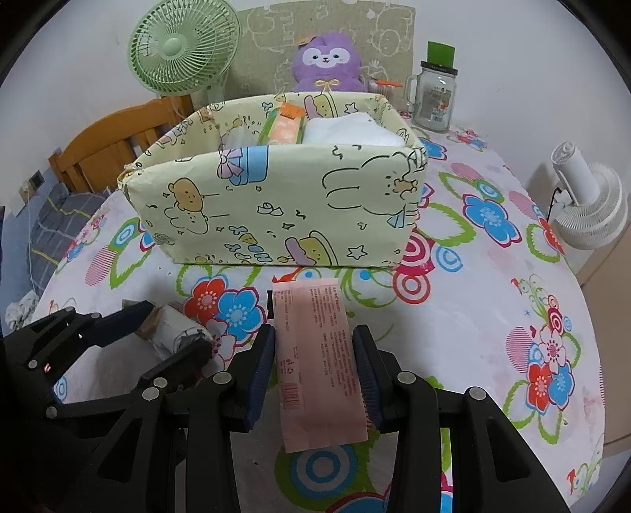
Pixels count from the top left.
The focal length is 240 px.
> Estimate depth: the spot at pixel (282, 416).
about 9.9 centimetres
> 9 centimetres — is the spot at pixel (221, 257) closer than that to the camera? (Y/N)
N
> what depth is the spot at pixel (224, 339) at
about 15.3 centimetres
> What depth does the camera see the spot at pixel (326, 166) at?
about 11.1 centimetres
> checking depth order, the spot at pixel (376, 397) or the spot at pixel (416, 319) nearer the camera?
the spot at pixel (376, 397)
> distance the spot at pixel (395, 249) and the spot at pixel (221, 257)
about 12.7 centimetres
